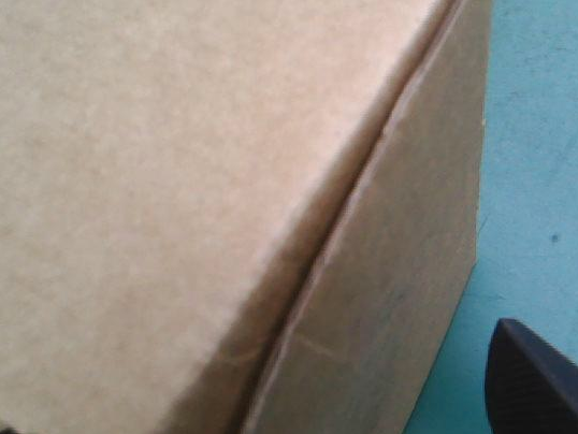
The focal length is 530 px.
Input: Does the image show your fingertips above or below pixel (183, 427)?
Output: above
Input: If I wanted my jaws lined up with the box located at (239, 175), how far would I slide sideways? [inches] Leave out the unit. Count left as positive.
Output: +0.6
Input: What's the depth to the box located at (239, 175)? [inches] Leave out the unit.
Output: 2.7
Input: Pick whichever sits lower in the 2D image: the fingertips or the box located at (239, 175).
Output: the fingertips
